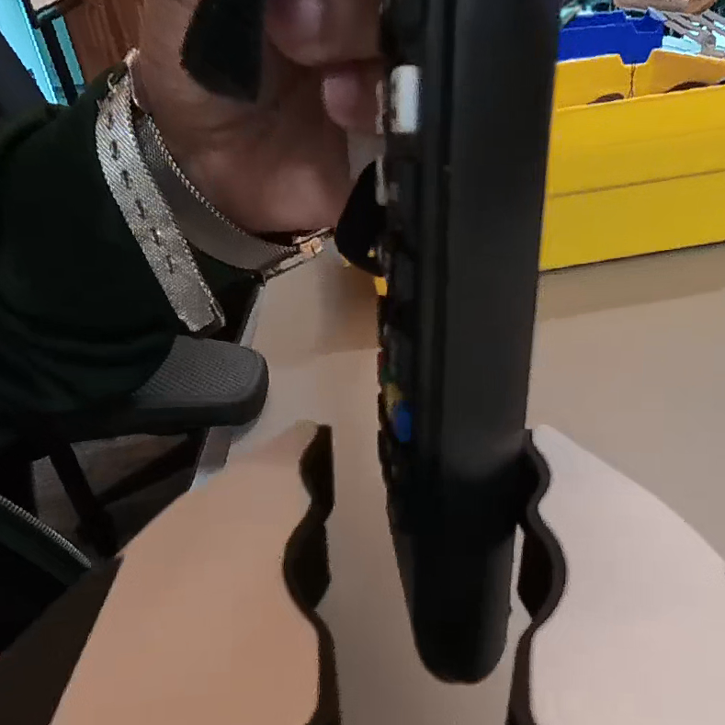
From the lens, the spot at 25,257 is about 26 centimeters away.
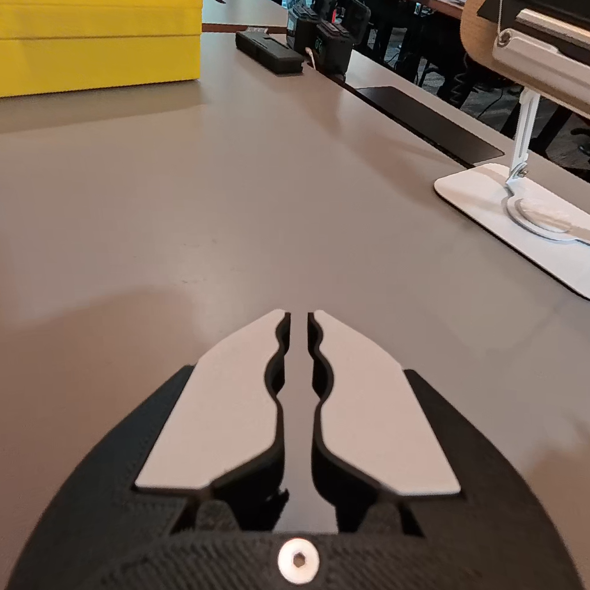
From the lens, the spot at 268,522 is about 15 centimeters away.
